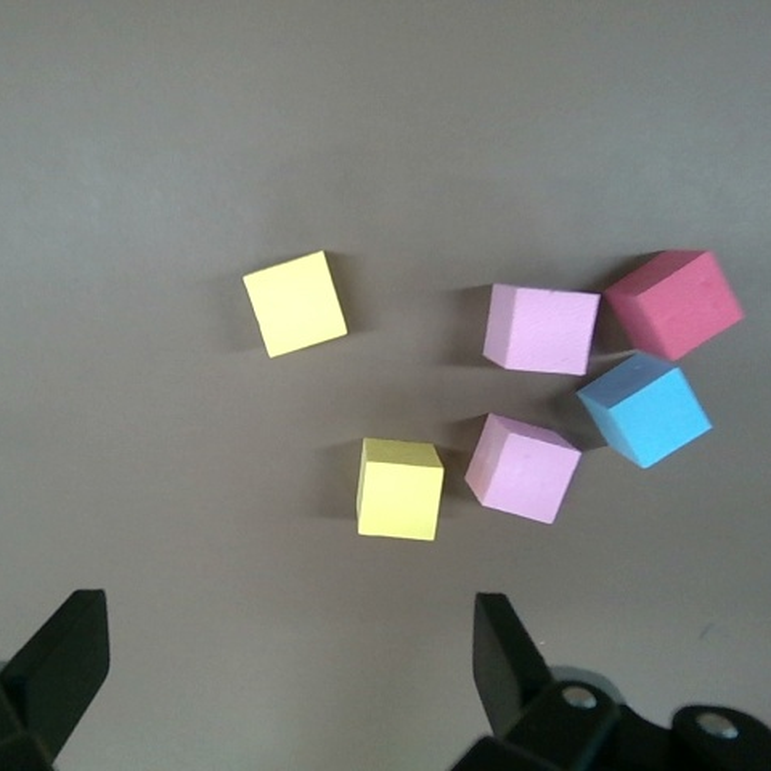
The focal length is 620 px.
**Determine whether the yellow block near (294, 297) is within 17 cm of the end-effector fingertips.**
Nope.

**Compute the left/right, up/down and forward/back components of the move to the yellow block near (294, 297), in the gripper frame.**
Left by 1.5 cm, up by 10.5 cm, forward by 29.8 cm.

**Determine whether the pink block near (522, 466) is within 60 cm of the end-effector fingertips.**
Yep.

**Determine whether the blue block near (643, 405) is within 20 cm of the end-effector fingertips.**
Nope.

